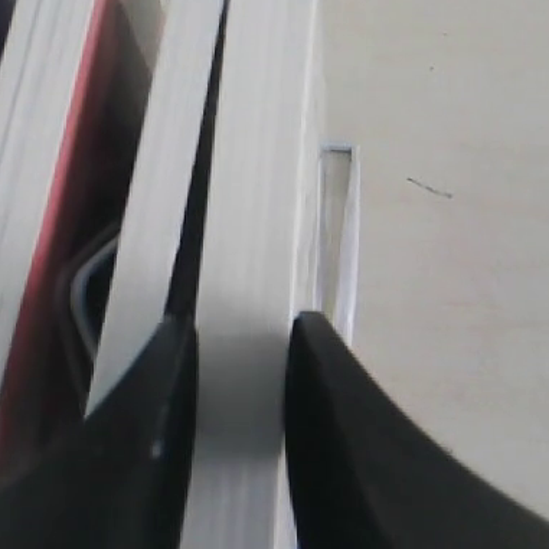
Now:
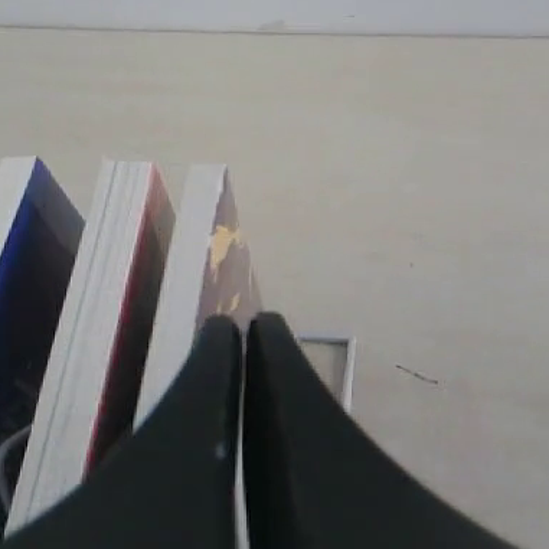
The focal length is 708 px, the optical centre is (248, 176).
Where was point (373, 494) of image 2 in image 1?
on the gripper
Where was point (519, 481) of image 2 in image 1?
[531, 299]
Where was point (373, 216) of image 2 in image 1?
[391, 11]
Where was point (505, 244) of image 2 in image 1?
[541, 44]
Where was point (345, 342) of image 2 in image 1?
[348, 150]
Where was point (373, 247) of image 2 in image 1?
[389, 46]
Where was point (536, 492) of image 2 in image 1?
[548, 310]
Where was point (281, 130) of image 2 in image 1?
out of view
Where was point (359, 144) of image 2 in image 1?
out of view
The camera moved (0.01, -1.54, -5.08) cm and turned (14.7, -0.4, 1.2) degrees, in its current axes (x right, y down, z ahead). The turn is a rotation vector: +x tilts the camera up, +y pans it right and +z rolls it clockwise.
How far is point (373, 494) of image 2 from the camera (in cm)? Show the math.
In image 1: it moves with the camera, so can't triangulate
Depth ≈ 6.9 cm
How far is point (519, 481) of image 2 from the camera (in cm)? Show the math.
In image 1: (531, 299)
Lens distortion: small
Without the rotation = (531, 299) rotated by (-14.7, 0.4, -1.2) degrees = (565, 493)
Parallax in x = 565 - 519 = 46 px
Pixels from centre = 565 - 248 = 317 px
Depth = (focal length * move right - pixels from centre * move ahead) / parallax = (708 * 0.01 - 317 * (-5.08)) / 46 = (7.08 - (-1610.36)) / 46 = 1617.44 / 46 = 35.2 cm
